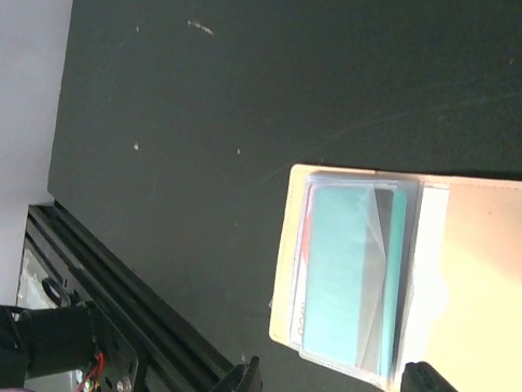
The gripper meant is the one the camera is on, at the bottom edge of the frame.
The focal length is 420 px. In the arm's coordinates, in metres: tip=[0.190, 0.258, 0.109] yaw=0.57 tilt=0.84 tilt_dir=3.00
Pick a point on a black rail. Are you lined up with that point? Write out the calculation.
Black rail: at (141, 333)
Where the gripper would land if lowered straight down: (486, 330)
Offset right in the image ≈ -0.300 m
Offset up in the image ≈ -0.035 m
Image right, in the arm's axes = (cos(yaw), sin(yaw)) = (cos(0.57), sin(0.57)) = (0.842, 0.540)
Image up, in the arm's axes = (-sin(yaw), cos(yaw)) = (-0.540, 0.842)
Move = offset right × image right + offset up × image up = -0.300 × (0.842, 0.540) + (-0.035) × (-0.540, 0.842) = (-0.234, -0.191) m
Goal = tip + move = (0.190, 0.258) + (-0.234, -0.191) = (-0.044, 0.067) m
Length of the move = √((-0.234)² + (-0.191)²) = 0.302 m
Lined up (within 0.02 m)? 0.302 ≥ 0.02, so no
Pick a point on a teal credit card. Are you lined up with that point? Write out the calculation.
Teal credit card: at (346, 279)
Where the gripper would land if lowered straight down: (486, 330)
Offset right in the image ≈ -0.068 m
Offset up in the image ≈ 0.018 m
Image right, in the arm's axes = (cos(yaw), sin(yaw)) = (cos(0.57), sin(0.57)) = (0.842, 0.540)
Image up, in the arm's axes = (-sin(yaw), cos(yaw)) = (-0.540, 0.842)
Move = offset right × image right + offset up × image up = -0.068 × (0.842, 0.540) + 0.018 × (-0.540, 0.842) = (-0.067, -0.022) m
Goal = tip + move = (0.190, 0.258) + (-0.067, -0.022) = (0.123, 0.236) m
Length of the move = √((-0.067)² + (-0.022)²) = 0.071 m
Lined up (within 0.02 m)? 0.071 ≥ 0.02, so no
